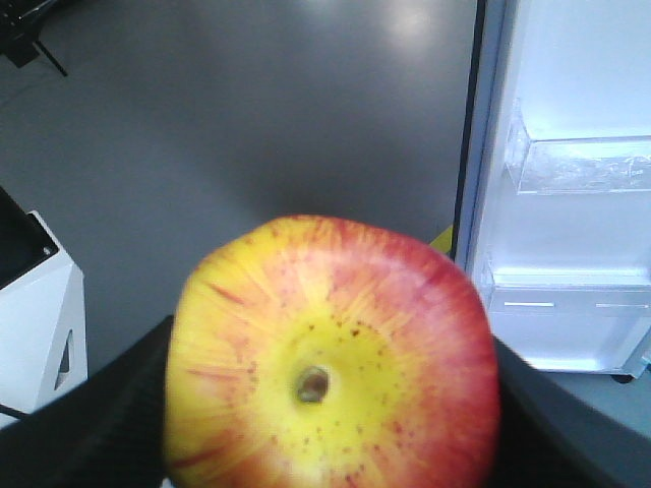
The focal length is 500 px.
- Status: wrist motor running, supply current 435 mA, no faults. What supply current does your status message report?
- 435 mA
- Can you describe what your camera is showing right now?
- A red and yellow apple is held up close to the camera above a plain grey floor, with what looks like an open, empty fridge at the upper right and a white object at the left edge.
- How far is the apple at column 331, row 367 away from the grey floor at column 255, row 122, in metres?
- about 1.93 meters
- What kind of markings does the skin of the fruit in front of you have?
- Red streaks and speckles over yellow
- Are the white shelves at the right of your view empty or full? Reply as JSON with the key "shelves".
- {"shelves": "empty"}
